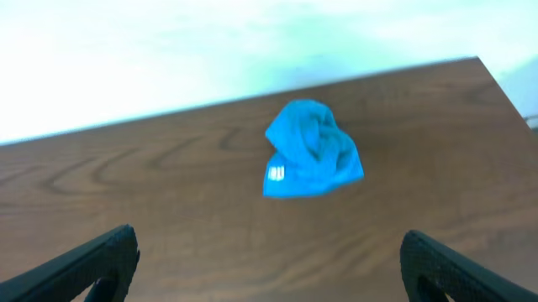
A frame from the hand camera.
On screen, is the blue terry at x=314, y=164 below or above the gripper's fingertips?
The blue terry at x=314, y=164 appears above the gripper's fingertips in the image.
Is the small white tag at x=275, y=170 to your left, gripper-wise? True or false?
False.
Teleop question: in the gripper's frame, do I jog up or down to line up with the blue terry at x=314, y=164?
Go down.
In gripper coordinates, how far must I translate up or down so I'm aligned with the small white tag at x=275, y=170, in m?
Move the gripper 0.157 m down.
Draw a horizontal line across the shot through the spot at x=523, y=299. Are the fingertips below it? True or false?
False.
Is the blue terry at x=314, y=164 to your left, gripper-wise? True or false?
False.
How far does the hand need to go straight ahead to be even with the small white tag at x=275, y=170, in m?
It's 0.341 m.
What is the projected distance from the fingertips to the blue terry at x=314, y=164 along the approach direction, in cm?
Approx. 30.8 cm.
